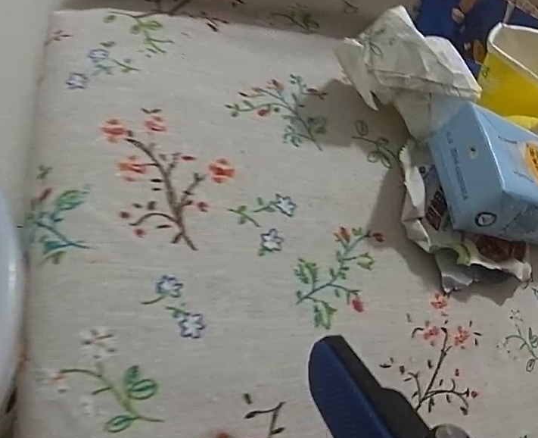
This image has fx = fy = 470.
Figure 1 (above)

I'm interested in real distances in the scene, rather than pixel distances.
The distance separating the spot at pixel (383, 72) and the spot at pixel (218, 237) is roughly 4.4 inches.
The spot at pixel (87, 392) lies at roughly 5.1 inches from the camera.
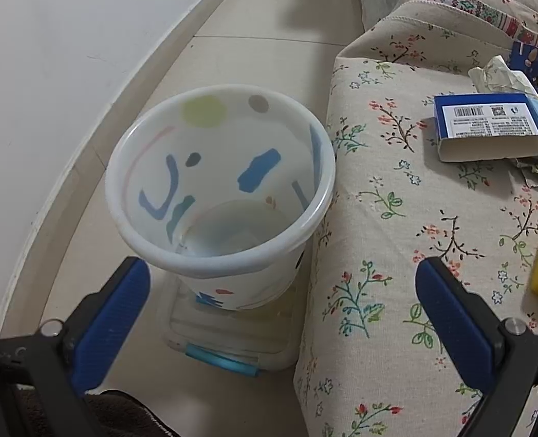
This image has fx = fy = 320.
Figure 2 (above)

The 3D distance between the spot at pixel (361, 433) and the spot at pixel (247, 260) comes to 5.0 inches.
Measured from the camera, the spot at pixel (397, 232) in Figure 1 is 8.2 inches away.
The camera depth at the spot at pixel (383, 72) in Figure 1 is 8.2 inches.
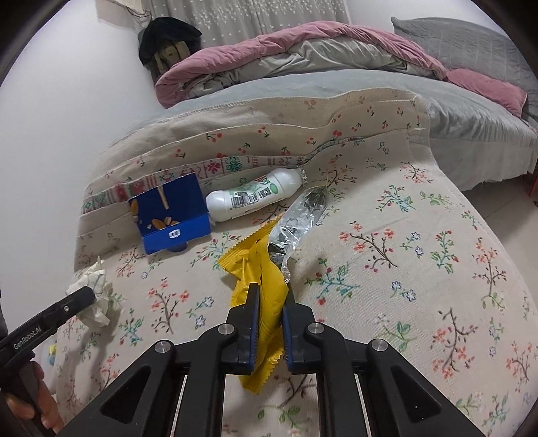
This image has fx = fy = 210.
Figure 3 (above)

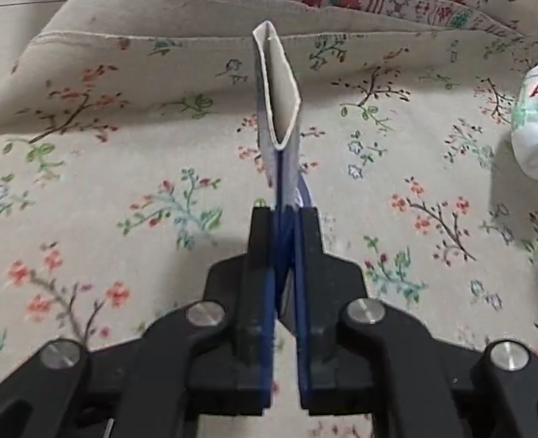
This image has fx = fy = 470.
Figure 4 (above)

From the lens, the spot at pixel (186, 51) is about 9.0 inches away.
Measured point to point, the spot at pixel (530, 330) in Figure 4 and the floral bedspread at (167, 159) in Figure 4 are 8.8 inches apart.
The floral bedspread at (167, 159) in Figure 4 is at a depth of 9.4 inches.
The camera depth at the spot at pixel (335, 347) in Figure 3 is 2.5 inches.
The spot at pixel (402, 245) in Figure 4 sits 9.7 inches from the camera.
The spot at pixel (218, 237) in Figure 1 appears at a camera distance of 6.8 inches.
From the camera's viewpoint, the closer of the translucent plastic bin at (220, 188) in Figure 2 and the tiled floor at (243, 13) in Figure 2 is the translucent plastic bin.
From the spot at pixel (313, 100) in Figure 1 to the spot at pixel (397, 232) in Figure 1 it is 3.0 inches.
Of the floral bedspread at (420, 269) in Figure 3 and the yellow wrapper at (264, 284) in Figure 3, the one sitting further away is the floral bedspread.
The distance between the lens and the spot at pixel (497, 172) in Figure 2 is 8.5 inches.
